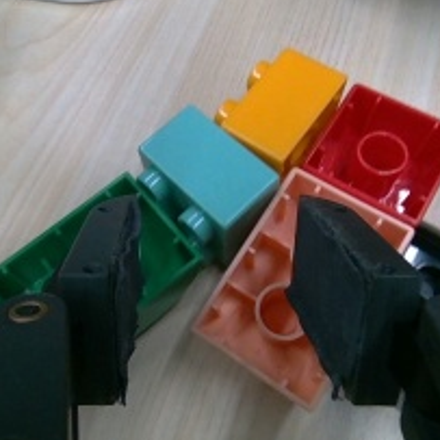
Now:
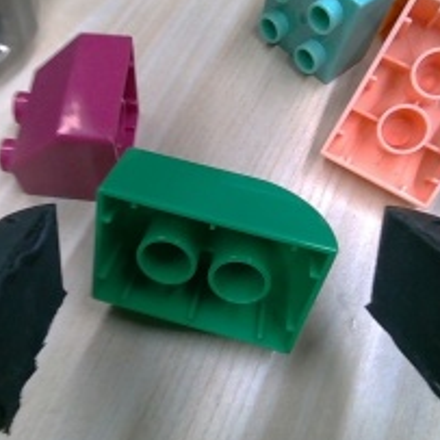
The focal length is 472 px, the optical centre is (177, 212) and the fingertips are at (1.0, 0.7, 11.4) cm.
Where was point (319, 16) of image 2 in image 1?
[186, 229]
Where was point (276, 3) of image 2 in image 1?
[149, 203]
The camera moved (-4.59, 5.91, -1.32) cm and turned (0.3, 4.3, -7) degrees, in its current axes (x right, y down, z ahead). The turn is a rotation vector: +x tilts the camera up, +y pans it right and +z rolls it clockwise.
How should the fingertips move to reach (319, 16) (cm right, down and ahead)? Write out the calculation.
Match in image 1: (186, 229)
Lens distortion: small
With the camera's turn undone = (186, 229) rotated by (-0.3, -4.3, 7) degrees = (148, 230)
Disparity in y = 230 - 16 = 214 px
Pixels from centre = 230 - 212 = 18 px
Depth = (focal length * move down - pixels from centre * move ahead) / disparity = (472 * 5.91 - 18 * (-1.32)) / 214 = (2789.52 - (-23.76)) / 214 = 2813.28 / 214 = 13.1 cm
Right of the camera = (x - centre x) * depth / focal length = (319 - 177) * 13.1 / 472 = 3.9 cm
Down from the camera = (y - centre y) * depth / focal length = (16 - 212) * 13.1 / 472 = -5.4 cm
Offset = (right, down, depth) - fingertips = (3.9, -5.4, 13.1) - (1.0, 0.7, 11.4) = (2.9, -6.1, 1.7) cm
Is that point where the fingertips would close? no
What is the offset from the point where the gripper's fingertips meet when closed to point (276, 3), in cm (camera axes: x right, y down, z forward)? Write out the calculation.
Match in image 1: (149, 203)
Lens distortion: small
With the camera's turn undone = (149, 203) rotated by (-0.3, -4.3, 7) degrees = (114, 200)
Disparity in y = 200 - 3 = 197 px
Pixels from centre = 200 - 212 = -12 px
Depth = (focal length * move down - pixels from centre * move ahead) / disparity = (472 * 5.91 - (-12) * (-1.32)) / 197 = (2789.52 - 15.84) / 197 = 2773.68 / 197 = 14.1 cm
Right of the camera = (x - centre x) * depth / focal length = (276 - 177) * 14.1 / 472 = 3.0 cm
Down from the camera = (y - centre y) * depth / focal length = (3 - 212) * 14.1 / 472 = -6.2 cm
Offset = (right, down, depth) - fingertips = (3.0, -6.2, 14.1) - (1.0, 0.7, 11.4) = (2.0, -6.9, 2.7) cm
Is that point where the fingertips would close? no
